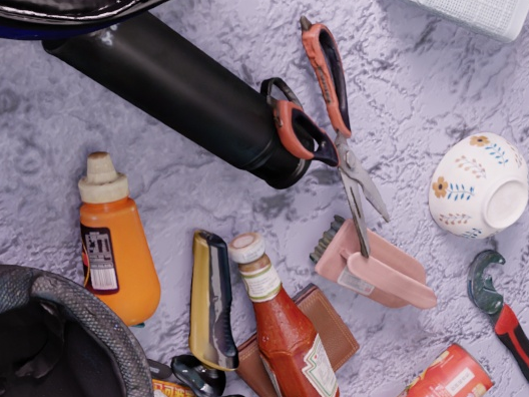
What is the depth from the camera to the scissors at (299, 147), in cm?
82.1
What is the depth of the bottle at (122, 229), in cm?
78.5
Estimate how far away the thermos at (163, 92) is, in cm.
75.3
